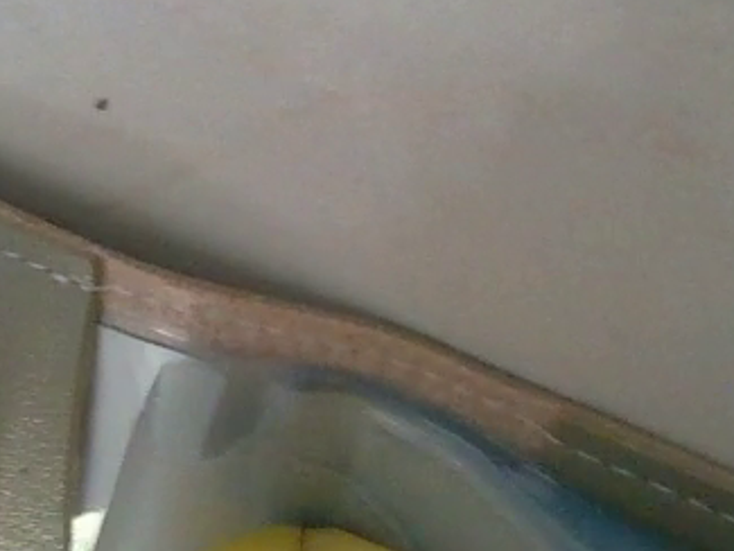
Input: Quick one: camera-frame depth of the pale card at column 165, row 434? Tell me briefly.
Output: Estimated at 9.5 centimetres.
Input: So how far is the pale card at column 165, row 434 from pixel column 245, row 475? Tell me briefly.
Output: Roughly 1.0 centimetres in a straight line.
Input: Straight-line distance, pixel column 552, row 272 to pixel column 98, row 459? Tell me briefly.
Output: 5.8 centimetres
